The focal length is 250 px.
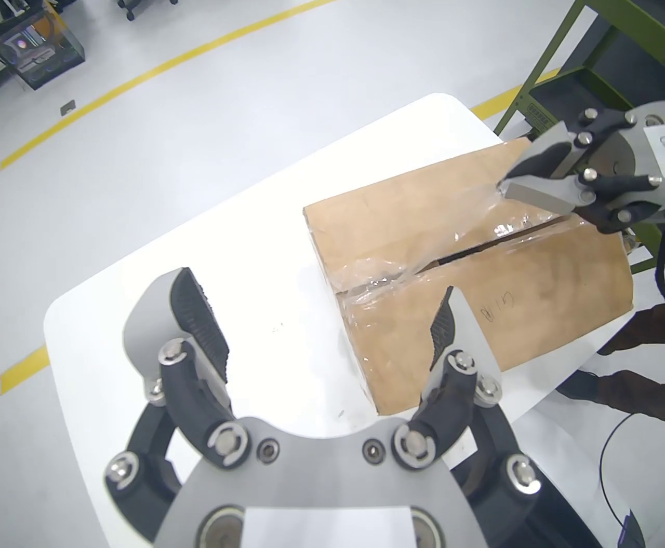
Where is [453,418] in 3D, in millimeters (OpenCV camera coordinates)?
(34, 37, 63)

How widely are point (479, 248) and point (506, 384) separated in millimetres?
248

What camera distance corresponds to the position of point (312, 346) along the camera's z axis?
0.407 metres

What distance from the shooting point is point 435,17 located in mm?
1581

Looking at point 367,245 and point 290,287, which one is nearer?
point 367,245

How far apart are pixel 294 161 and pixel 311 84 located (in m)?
0.566

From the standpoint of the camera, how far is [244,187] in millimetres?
1212

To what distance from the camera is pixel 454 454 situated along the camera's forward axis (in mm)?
351

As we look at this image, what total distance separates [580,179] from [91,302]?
684 mm

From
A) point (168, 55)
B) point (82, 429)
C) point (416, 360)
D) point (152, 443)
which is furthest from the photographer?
point (168, 55)

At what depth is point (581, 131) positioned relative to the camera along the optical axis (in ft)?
0.471

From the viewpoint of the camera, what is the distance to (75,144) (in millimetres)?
1374

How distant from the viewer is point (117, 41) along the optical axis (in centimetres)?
168.1

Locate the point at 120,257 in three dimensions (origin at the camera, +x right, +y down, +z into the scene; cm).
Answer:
(-96.0, -8.7, 113.5)

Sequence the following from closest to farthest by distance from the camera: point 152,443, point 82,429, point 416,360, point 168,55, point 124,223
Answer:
1. point 152,443
2. point 416,360
3. point 82,429
4. point 124,223
5. point 168,55

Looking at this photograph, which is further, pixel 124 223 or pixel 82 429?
pixel 124 223

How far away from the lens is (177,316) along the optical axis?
0.077 metres

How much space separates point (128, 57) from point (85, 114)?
56.0 centimetres

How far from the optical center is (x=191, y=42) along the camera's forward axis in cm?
159.7

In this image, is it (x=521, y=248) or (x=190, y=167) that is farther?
(x=190, y=167)

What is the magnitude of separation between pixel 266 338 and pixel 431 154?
48.0cm

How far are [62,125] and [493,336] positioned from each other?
2427 mm

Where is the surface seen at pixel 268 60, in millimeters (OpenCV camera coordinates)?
(-340, -1348, 1488)
